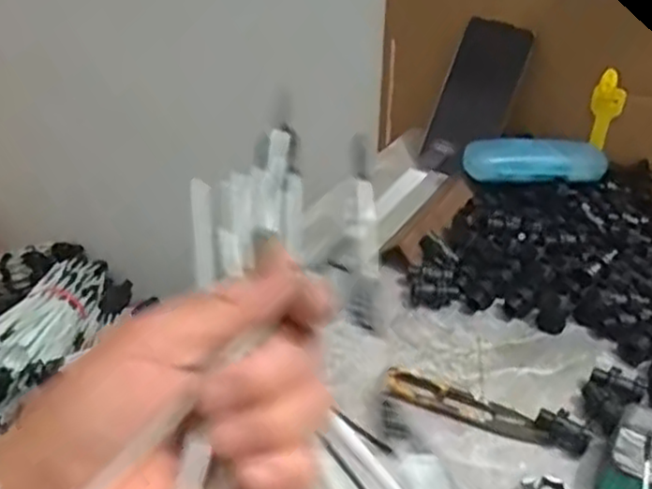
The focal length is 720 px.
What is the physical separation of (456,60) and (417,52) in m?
0.06

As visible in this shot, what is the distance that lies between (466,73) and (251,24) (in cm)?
76.8

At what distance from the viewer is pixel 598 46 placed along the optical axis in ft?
2.50

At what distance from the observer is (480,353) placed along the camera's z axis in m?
0.57

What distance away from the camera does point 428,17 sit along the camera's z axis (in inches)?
32.35

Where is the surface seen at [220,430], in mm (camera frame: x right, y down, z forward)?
(-34, 60, 235)

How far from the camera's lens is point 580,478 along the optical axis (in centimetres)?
48.2

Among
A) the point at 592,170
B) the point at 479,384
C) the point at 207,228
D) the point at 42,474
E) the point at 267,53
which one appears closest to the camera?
the point at 42,474

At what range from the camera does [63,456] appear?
0.22m

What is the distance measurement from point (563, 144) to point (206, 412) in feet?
1.96

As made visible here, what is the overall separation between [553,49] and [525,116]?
3.09 inches

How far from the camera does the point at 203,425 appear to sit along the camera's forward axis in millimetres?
236

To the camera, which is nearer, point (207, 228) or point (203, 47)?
point (207, 228)

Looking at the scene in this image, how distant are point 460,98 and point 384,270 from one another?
28.0 centimetres

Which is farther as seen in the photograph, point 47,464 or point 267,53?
point 267,53

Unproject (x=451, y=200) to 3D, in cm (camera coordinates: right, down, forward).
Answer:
(12.2, -4.3, 70.4)

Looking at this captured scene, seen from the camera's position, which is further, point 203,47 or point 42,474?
point 203,47

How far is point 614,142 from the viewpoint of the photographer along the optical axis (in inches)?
31.33

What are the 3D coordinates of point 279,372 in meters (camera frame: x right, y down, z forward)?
(-0.016, 0.044, 0.249)

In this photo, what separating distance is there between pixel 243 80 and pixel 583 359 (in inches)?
46.17

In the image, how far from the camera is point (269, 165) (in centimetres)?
29.5

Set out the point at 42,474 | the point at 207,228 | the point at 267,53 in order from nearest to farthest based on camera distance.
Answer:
1. the point at 42,474
2. the point at 207,228
3. the point at 267,53

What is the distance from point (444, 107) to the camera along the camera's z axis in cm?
82.9
